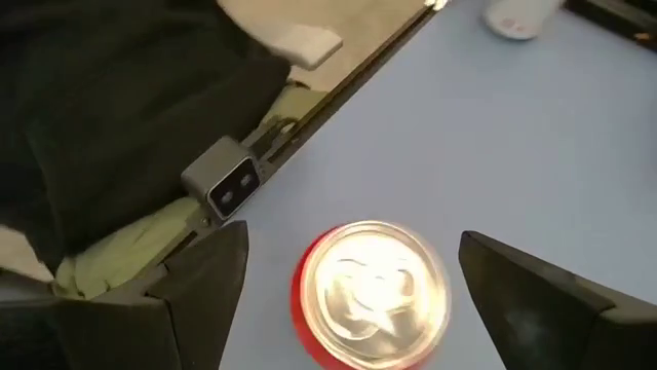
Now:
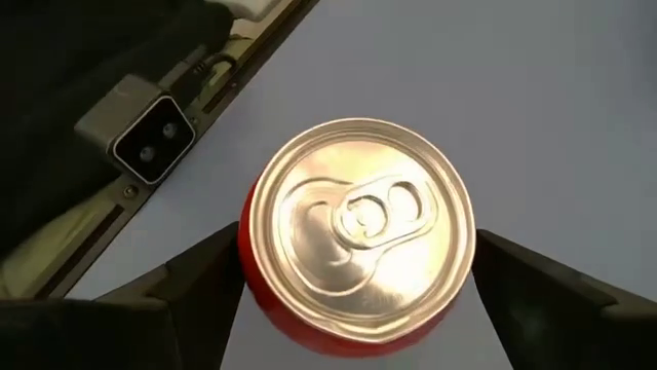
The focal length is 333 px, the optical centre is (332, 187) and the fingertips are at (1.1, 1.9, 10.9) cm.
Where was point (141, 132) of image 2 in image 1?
[227, 181]
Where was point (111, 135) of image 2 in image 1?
[208, 184]
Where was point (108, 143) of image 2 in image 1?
[205, 190]
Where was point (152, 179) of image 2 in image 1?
[225, 215]
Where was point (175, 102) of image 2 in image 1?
[253, 161]
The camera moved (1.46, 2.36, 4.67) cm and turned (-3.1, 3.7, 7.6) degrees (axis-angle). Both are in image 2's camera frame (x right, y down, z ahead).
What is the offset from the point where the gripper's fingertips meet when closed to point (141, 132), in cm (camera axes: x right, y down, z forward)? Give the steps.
In image 1: (227, 181)
Lens distortion: small
Without the rotation = (227, 181) rotated by (3.1, -3.7, -7.6) degrees = (202, 178)
Disparity in x = 202 − 141 = 61 px
Pixels from centre = 202 − 332 = -130 px
Depth = (focal length × move right − pixels from centre × move ahead) / disparity = (333 × 1.46 − (-130) × 4.67) / 61 = (486.18 − (-607.1)) / 61 = 1093.28 / 61 = 17.9 cm
Right of the camera = (x − centre x) × depth / focal length = (141 − 332) × 17.9 / 333 = -10.3 cm
Down from the camera = (y − centre y) × depth / focal length = (132 − 187) × 17.9 / 333 = -3.0 cm
Offset = (right, down, depth) − fingertips = (-10.3, -3.0, 17.9) − (1.1, 1.9, 10.9) = (-11.4, -4.9, 7.0) cm
Between the fingers? no
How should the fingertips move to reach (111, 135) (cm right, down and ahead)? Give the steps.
In image 1: (208, 184)
Lens distortion: small
Without the rotation = (208, 184) rotated by (3.1, -3.7, -7.6) degrees = (182, 184)
Disparity in x = 182 − 111 = 71 px
Pixels from centre = 182 − 332 = -150 px
Depth = (focal length × move right − pixels from centre × move ahead) / disparity = (333 × 1.46 − (-150) × 4.67) / 71 = (486.18 − (-700.5)) / 71 = 1186.68 / 71 = 16.7 cm
Right of the camera ≈ -11.2 cm
Down from the camera ≈ -2.7 cm
Offset = (right, down, depth) − fingertips = (-11.2, -2.7, 16.7) − (1.1, 1.9, 10.9) = (-12.3, -4.6, 5.8) cm
Between the fingers? no
